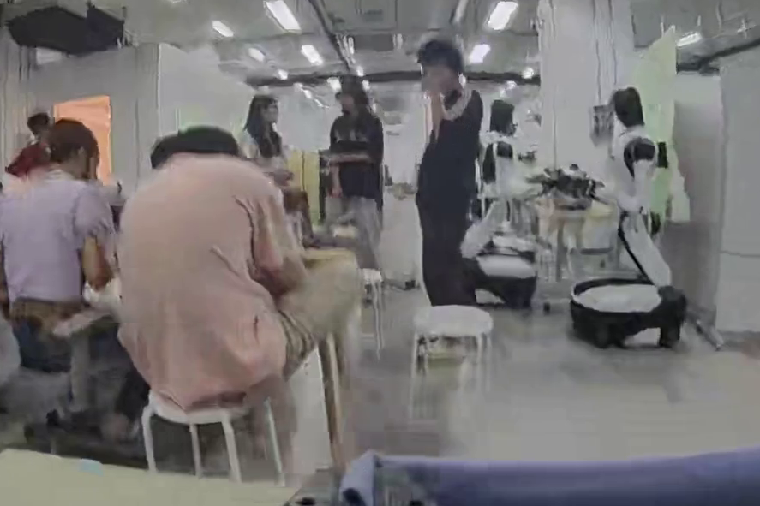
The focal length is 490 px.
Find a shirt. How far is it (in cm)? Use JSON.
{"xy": [205, 334], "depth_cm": 104.1}
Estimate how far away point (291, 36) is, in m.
6.91
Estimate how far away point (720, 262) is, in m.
2.45
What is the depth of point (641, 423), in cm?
181.3
